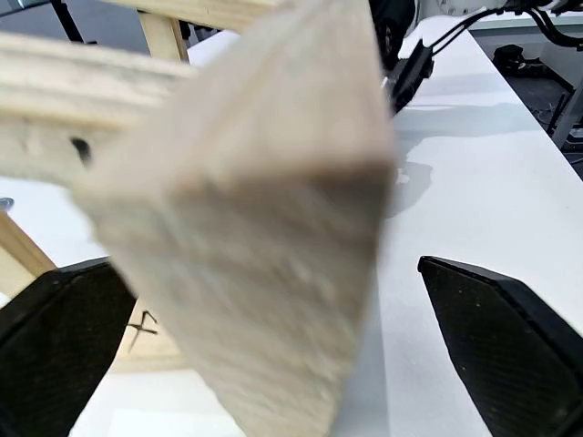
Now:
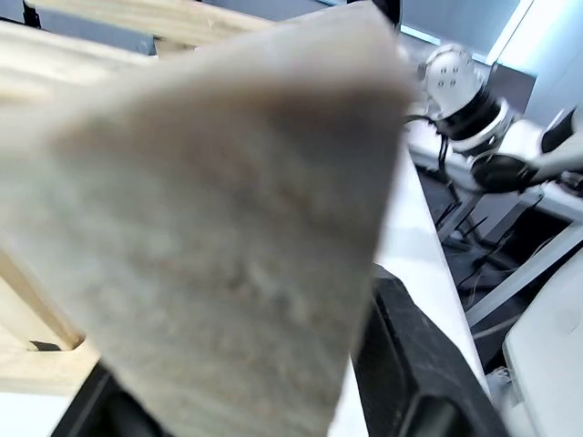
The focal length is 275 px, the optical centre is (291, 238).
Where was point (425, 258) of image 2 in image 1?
[510, 126]
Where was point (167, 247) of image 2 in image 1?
moved
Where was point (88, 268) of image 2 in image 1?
moved
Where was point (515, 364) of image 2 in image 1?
out of view
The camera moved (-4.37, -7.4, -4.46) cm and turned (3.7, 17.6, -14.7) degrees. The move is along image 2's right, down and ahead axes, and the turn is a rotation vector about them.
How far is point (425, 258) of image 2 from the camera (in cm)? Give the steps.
Same point in image 1: (510, 126)
Lens distortion: small
Corrected for the turn = (510, 126) rotated by (-3.7, -17.6, 14.7) degrees = (409, 201)
Disparity in y = 201 − 258 = -57 px
Pixels from centre = 201 − 238 = -37 px
Depth = (focal length × move down − pixels from centre × move ahead) / disparity = (275 × (-7.4) − (-37) × (-4.46)) / (-57) = (-2035 − 165.02) / (-57) = -2200.02 / (-57) = 38.6 cm
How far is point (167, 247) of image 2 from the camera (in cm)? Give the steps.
Same point in image 1: it moved, so can't triangulate
Depth by eye ≈ 4.5 cm
